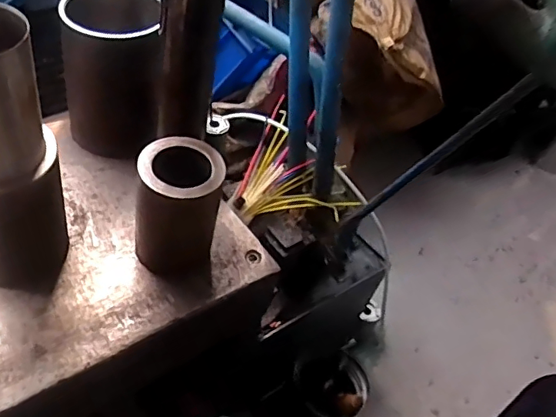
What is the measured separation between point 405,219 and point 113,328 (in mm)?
939

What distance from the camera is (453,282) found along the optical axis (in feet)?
4.133

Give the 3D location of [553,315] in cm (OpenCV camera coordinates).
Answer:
(56.7, 22.6, 127.9)

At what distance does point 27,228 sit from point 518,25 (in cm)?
43.2

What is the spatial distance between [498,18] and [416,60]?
2.378ft

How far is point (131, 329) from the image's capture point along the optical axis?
53.3 cm

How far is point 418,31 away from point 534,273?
0.602 metres

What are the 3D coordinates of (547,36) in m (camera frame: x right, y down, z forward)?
(0.169, -0.112, 0.385)

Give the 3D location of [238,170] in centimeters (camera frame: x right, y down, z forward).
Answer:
(-7.1, -6.2, 86.9)

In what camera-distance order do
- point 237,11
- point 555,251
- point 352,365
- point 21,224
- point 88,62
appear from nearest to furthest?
point 21,224
point 88,62
point 237,11
point 352,365
point 555,251

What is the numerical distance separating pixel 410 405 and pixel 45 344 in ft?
2.462

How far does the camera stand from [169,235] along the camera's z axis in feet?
1.843

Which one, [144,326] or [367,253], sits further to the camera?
[367,253]

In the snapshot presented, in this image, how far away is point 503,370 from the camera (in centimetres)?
113.8

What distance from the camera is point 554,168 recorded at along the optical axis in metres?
1.651

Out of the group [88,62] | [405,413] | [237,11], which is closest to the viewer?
[88,62]

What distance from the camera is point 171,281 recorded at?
57.6 cm

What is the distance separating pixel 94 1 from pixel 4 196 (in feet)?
1.080

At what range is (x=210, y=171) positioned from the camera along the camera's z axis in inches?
20.68

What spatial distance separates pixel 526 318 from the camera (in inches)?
49.65

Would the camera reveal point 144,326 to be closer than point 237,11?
Yes

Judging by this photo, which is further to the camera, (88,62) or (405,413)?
(405,413)

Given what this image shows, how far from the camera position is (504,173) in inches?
62.24
